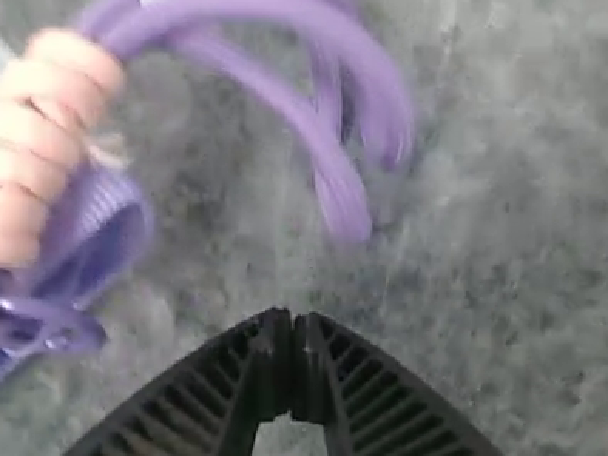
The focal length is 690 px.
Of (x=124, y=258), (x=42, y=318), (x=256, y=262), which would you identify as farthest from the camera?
(x=256, y=262)

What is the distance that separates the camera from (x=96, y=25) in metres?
0.11

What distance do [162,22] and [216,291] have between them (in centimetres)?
6.2

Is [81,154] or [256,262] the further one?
[256,262]

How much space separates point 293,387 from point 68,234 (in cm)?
4.7

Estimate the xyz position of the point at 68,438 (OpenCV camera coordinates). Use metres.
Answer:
(-0.049, 0.044, 0.149)

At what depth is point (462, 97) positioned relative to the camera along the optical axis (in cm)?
16.3

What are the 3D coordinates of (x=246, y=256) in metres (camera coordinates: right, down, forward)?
(-0.013, 0.006, 0.155)

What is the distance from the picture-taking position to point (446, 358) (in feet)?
0.49

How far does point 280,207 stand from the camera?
0.16 metres

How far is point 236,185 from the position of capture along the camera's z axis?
159 mm

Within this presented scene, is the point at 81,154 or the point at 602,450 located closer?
the point at 81,154

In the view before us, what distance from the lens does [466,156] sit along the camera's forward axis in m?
0.16

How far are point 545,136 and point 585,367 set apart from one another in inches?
2.09

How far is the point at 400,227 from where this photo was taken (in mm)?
156

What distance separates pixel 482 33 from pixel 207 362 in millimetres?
104

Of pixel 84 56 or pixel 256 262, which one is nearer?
pixel 84 56

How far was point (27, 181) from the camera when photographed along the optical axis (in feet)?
0.34

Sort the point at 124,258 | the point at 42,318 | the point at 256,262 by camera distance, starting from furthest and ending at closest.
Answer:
the point at 256,262
the point at 124,258
the point at 42,318

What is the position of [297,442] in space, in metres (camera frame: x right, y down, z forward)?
(-0.001, 0.045, 0.146)

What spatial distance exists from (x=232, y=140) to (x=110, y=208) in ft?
0.17

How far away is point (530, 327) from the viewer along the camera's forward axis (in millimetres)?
149

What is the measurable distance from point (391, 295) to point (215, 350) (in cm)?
4.8
